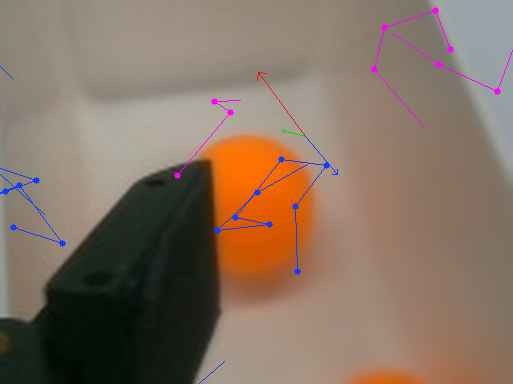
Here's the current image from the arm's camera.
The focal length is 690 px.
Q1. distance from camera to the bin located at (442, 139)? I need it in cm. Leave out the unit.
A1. 15.5

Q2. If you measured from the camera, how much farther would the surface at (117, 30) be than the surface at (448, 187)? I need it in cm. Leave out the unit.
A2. 7.7

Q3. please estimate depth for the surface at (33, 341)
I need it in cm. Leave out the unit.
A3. 7.2

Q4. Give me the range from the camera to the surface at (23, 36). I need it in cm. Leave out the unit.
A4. 18.5

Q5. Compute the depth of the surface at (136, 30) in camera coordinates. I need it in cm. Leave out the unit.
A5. 23.5

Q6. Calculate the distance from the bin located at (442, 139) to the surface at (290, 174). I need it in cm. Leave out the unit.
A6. 5.7

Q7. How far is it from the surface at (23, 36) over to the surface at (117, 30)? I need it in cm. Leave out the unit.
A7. 5.2

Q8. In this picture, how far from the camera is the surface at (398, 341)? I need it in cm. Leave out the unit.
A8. 20.5

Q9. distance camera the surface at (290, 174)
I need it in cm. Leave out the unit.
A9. 20.1

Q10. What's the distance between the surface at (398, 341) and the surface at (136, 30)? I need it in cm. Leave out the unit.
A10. 13.3

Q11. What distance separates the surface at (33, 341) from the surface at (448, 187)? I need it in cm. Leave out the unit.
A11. 10.9

